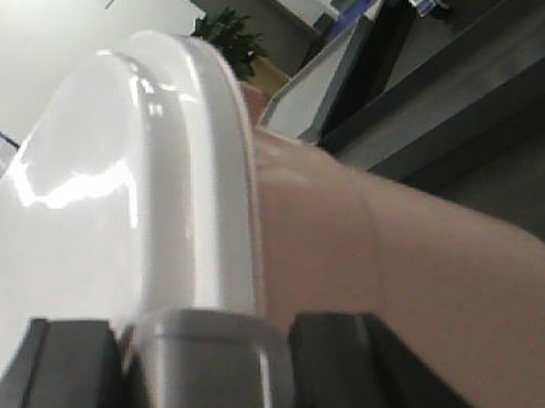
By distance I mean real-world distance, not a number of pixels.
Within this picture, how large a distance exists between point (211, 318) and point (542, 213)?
2.143ft

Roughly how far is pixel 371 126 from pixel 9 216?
0.878m

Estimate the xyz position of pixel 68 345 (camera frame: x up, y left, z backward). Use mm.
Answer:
(-19, 28, -101)

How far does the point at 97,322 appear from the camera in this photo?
0.361 feet

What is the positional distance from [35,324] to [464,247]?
6.28 inches

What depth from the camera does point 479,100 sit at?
0.949 metres

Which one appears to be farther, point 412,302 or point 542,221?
point 542,221

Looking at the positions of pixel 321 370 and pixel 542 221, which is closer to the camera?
pixel 321 370

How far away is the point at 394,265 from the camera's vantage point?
8.43 inches

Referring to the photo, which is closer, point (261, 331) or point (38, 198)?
point (261, 331)

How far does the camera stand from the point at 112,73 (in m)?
0.218

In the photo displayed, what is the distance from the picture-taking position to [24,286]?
229 mm

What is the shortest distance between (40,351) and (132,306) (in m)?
0.057

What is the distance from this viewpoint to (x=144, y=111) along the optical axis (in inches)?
7.48

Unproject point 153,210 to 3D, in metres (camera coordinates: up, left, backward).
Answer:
(-0.002, 0.027, -0.170)

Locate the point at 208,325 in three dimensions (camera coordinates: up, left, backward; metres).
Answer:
(-0.017, 0.009, -0.108)

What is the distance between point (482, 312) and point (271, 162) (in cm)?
8.4

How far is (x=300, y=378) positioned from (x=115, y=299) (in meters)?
0.077

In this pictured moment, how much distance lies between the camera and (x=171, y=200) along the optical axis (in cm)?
17.2

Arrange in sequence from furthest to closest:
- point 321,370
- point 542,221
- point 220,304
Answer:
1. point 542,221
2. point 220,304
3. point 321,370

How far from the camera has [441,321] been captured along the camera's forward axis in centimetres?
22.1

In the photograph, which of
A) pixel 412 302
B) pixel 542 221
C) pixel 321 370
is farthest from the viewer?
pixel 542 221

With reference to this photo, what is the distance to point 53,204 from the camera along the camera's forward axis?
0.759 ft
